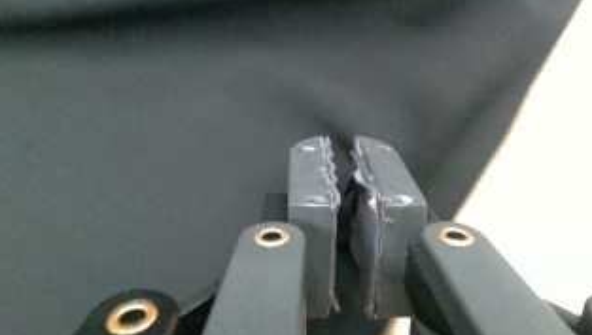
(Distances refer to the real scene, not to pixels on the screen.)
The estimated distance from the spot at pixel (17, 38) to the spot at pixel (280, 171) is 126 mm.
The additional distance from the camera to the spot at pixel (201, 12), beyond the spot at pixel (388, 332), is 66 mm.
From where the picture was taken, the spot at pixel (50, 150) is about 138 mm away.
The spot at pixel (31, 35) is at a depth of 164 mm.
The distance between the lens and the spot at pixel (454, 262) is 64 mm.
In this image, the depth of the spot at pixel (280, 171) is roughly 125 mm.
